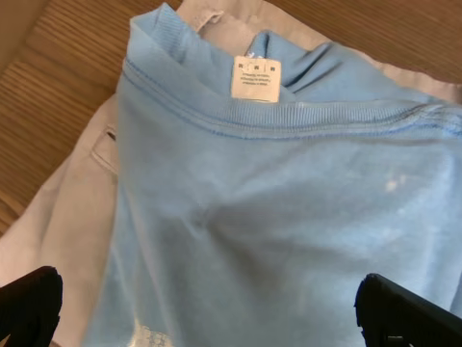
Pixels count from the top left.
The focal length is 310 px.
(1) how far should the hand go to the side and up or down to be in front of the label at (256,71)
I need it in inches. Use a full sentence.
Solution: The alignment correction needed for the label at (256,71) in the gripper's frame is 1.0 inches to the right and 1.8 inches up.
(2) Determine whether the T-shirt at (299,193) is positioned to the right of the gripper in the frame.
Solution: Yes
(3) how far is the label at (256,71) in front of gripper along the direction its pointing
I need it in inches. Use a full sentence.
Solution: The label at (256,71) lies ahead of the gripper tips, along the gripper axis, by 4.4 inches.
(4) How much more forward travel do the fingers need to be level with the T-shirt at (299,193), in inches? Use a full sentence.
Solution: The approach depth from the fingertips to the T-shirt at (299,193) is about 2.6 inches.
